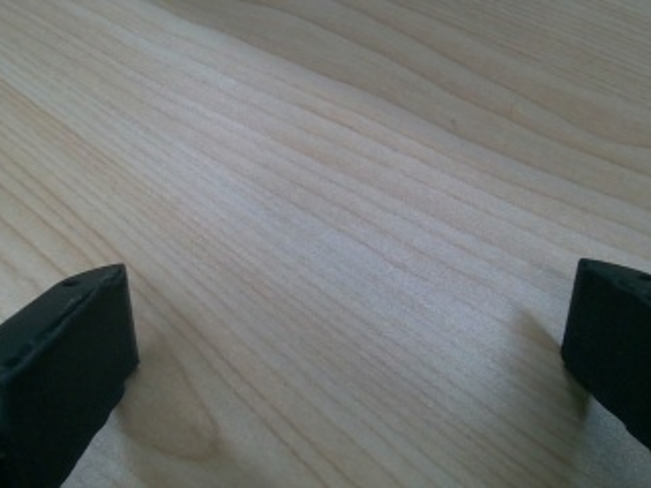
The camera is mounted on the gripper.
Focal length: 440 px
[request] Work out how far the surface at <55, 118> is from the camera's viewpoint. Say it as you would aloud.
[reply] Five inches
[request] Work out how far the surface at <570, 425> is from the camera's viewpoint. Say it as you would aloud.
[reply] Four inches
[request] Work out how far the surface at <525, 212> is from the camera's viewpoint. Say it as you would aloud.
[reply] Four inches
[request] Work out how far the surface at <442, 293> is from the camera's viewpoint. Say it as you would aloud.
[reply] Four inches
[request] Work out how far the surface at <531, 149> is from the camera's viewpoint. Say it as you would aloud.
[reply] Five inches
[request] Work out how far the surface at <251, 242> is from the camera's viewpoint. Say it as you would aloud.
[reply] Four inches
